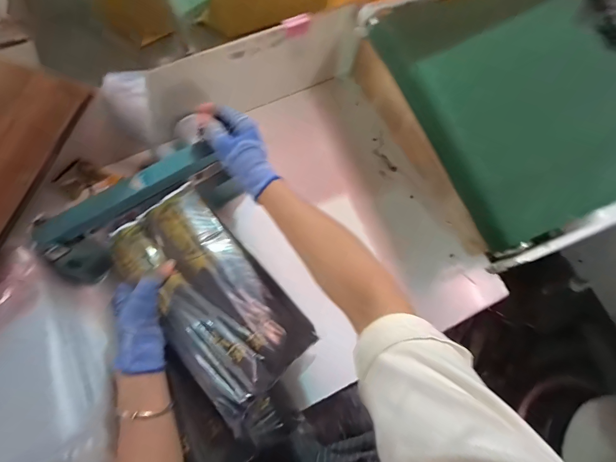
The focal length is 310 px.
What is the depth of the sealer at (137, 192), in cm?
44.2
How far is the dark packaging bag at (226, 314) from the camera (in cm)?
40.3
